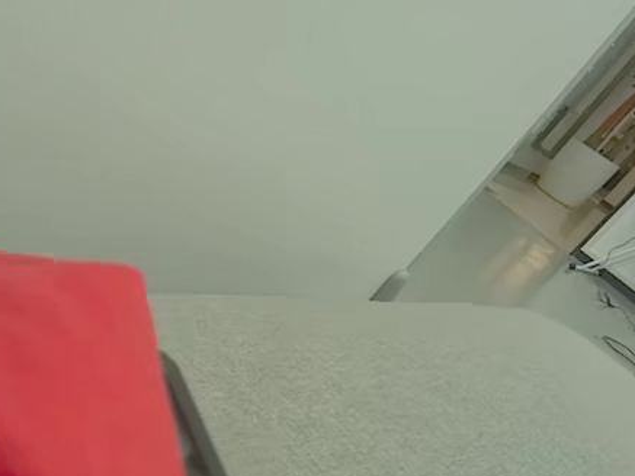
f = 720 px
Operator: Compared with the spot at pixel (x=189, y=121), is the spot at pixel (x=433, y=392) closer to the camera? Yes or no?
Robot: Yes
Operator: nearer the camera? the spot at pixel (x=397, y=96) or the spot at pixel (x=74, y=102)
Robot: The spot at pixel (x=74, y=102)
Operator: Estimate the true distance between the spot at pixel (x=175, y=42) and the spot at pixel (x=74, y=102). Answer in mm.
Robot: Around 96 millimetres
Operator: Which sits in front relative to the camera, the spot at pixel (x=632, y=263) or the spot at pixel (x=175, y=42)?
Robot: The spot at pixel (x=175, y=42)
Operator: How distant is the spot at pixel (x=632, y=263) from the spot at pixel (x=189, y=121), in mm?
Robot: Around 3115 millimetres
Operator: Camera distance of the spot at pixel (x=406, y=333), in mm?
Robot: Around 530 millimetres
